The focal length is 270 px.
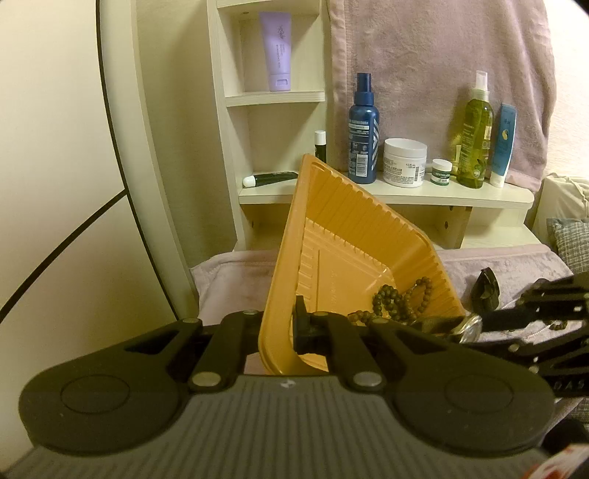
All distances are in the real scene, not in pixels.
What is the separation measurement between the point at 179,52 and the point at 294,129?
23.0cm

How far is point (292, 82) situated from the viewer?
1.172 ft

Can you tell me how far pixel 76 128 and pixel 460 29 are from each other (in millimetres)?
577

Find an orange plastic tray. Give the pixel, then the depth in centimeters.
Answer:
(349,228), 33.8 centimeters

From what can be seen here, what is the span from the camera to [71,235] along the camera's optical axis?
29.4 cm

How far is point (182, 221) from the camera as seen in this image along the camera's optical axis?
513 millimetres

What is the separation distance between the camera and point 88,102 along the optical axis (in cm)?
29.3

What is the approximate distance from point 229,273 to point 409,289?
236 millimetres

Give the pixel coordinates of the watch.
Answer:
[471,325]

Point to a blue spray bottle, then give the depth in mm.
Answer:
(362, 132), 329 mm

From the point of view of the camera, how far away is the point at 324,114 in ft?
1.240

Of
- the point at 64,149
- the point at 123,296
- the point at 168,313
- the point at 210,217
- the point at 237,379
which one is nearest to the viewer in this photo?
the point at 237,379

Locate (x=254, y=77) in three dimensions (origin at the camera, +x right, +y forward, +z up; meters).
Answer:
(-0.048, 0.355, 0.229)

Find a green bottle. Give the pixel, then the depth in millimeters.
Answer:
[475,132], 310 millimeters

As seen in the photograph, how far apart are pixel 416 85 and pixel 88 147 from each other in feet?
1.607

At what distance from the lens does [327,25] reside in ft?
0.992

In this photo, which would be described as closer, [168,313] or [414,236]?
[414,236]

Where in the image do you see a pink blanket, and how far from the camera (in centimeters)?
[515,265], 32.6 centimeters

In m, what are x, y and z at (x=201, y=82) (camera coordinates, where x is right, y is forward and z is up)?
(-0.135, 0.371, 0.238)

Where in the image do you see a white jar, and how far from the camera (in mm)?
(405, 162), 334 mm

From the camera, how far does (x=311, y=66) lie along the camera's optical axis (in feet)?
1.121

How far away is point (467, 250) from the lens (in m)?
0.368

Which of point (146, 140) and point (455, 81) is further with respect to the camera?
point (146, 140)
